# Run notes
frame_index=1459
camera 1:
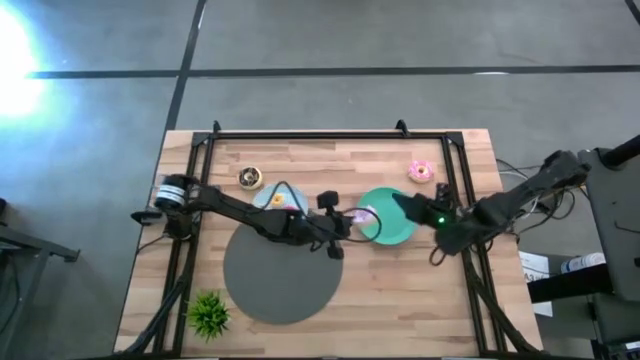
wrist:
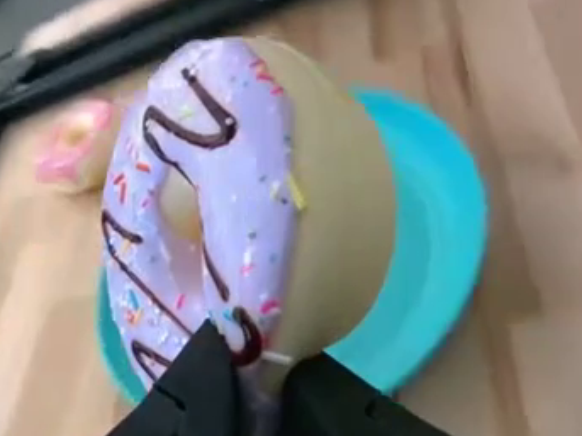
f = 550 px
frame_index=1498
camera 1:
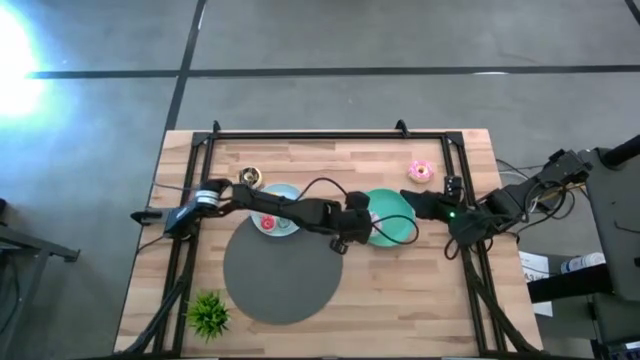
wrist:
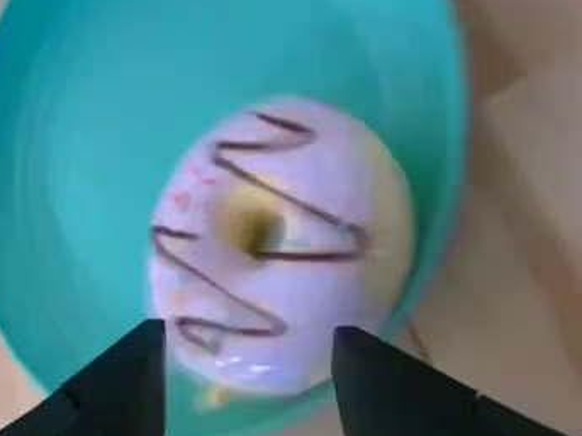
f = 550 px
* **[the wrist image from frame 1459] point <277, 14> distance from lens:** 43.3 cm
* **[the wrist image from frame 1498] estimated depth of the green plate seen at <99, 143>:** 21.4 cm
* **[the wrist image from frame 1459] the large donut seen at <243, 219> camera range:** 8.9 cm
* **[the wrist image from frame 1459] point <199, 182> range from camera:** 9.9 cm
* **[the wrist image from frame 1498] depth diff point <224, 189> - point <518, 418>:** 8.2 cm
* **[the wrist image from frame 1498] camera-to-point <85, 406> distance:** 6.5 cm
